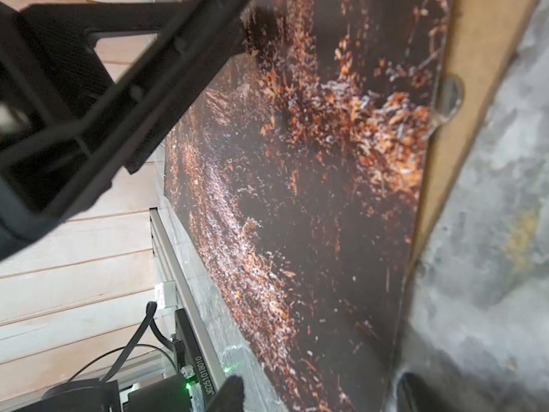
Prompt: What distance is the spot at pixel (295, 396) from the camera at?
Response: Around 16.0 centimetres

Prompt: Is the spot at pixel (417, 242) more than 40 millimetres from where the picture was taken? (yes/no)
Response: Yes

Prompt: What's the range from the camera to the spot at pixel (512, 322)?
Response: Around 6.2 centimetres

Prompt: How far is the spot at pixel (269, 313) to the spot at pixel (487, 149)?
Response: Around 13.4 centimetres

